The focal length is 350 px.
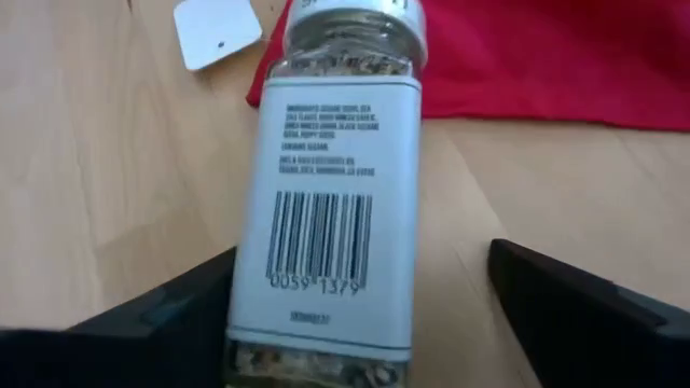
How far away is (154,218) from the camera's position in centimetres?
13.8

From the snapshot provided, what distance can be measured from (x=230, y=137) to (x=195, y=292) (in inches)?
3.33

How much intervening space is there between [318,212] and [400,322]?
30 mm

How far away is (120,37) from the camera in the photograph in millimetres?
167

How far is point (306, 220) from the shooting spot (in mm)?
80

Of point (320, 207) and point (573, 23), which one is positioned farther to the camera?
point (573, 23)

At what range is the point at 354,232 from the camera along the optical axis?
78 millimetres

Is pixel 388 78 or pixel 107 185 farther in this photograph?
pixel 107 185

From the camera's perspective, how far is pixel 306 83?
3.54 inches

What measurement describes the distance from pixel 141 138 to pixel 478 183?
0.448 ft

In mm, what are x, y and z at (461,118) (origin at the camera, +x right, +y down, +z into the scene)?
(42, -27, 125)

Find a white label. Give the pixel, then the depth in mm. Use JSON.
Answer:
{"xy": [322, 205], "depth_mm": 81}

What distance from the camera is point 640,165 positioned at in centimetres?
11.1

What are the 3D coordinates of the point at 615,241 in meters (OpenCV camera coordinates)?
(0.083, 0.015, 0.107)

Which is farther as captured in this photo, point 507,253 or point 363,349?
point 507,253

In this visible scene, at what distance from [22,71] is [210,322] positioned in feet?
0.61

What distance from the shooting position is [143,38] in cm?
16.4

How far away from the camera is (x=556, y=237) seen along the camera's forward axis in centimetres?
11.0
